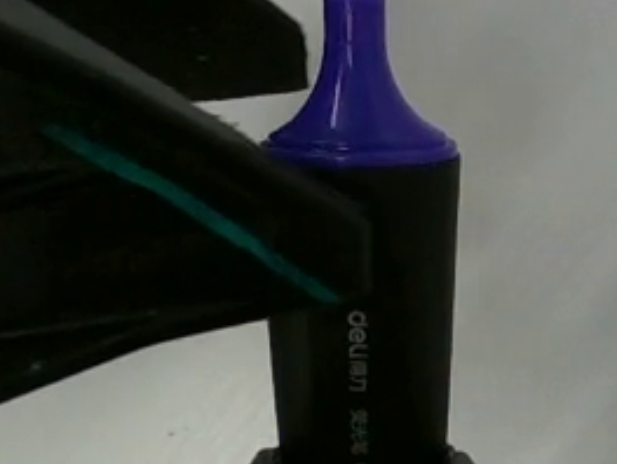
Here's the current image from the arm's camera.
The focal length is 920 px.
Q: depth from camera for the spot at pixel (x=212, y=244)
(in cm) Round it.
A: Depth: 11 cm.
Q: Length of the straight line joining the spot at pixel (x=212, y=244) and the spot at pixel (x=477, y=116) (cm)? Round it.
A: I get 16 cm.
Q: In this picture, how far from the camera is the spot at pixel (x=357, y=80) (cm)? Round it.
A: Approximately 12 cm.
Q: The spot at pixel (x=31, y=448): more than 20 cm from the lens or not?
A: Yes
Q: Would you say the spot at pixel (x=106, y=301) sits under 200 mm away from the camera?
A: Yes
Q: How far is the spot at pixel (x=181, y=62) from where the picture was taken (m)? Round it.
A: About 0.17 m from the camera.
